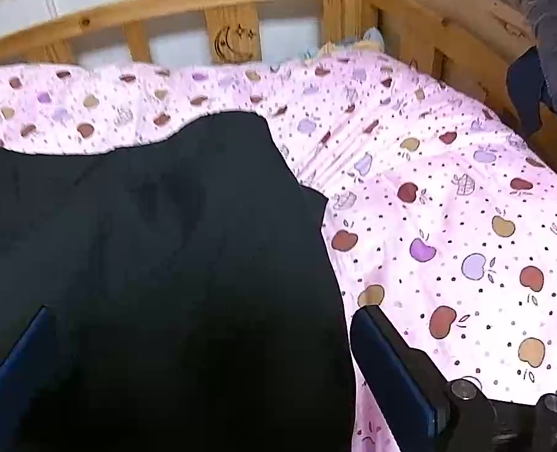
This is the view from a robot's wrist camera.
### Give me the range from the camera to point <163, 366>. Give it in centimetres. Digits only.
13.7

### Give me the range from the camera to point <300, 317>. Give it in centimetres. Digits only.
15.6

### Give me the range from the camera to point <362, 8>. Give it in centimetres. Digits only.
75.6

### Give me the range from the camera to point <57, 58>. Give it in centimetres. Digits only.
72.9

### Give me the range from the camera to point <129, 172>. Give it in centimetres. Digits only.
21.6

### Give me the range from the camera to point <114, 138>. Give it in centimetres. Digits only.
36.2

